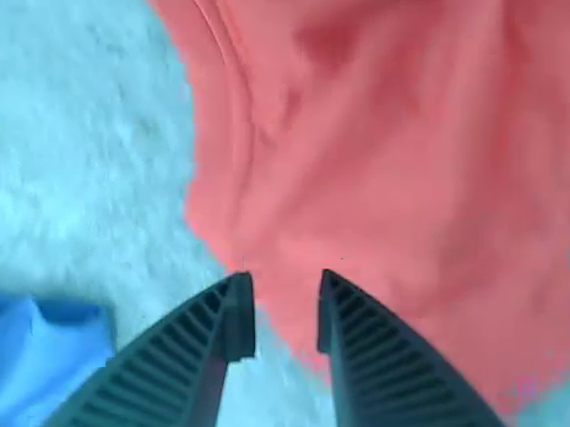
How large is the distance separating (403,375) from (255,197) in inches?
6.28

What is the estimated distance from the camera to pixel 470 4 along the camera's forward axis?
23.3cm

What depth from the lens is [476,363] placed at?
10.22 inches

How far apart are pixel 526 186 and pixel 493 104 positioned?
4.0 centimetres

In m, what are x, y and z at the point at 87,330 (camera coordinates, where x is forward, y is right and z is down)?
(0.258, -0.092, 0.055)

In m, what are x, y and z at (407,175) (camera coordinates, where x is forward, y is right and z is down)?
(0.241, 0.053, -0.017)

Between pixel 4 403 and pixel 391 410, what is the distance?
0.250 meters

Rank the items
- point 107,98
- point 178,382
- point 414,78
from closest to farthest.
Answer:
1. point 178,382
2. point 414,78
3. point 107,98

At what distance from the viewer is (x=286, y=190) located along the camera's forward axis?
0.803ft

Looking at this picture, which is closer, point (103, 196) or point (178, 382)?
point (178, 382)

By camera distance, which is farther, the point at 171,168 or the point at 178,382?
the point at 171,168

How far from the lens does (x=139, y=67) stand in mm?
258

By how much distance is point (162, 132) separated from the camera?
261 mm

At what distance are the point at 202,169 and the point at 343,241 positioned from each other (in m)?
0.074

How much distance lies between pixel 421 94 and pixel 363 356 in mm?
160

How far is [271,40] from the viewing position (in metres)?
0.240

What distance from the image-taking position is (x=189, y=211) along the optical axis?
0.264 metres

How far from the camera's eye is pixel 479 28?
233 mm

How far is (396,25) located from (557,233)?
4.57 inches

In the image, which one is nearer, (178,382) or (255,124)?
(178,382)

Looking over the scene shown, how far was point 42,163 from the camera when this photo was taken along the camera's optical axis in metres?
0.270

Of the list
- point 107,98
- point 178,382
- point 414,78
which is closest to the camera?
point 178,382

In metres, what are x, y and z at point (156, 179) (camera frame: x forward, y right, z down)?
(0.265, -0.062, -0.017)
